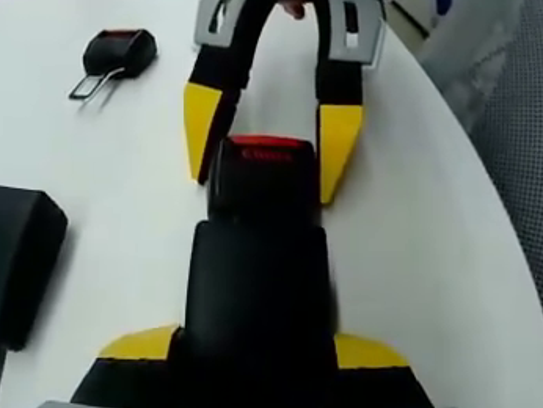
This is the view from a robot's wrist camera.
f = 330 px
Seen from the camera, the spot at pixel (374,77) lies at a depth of 0.24 meters.
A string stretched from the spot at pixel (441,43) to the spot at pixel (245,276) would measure 0.29 meters.
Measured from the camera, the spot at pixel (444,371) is 0.12 meters away.
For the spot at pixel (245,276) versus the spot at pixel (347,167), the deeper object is the spot at pixel (347,167).
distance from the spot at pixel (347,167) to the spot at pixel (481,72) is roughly 0.18 meters
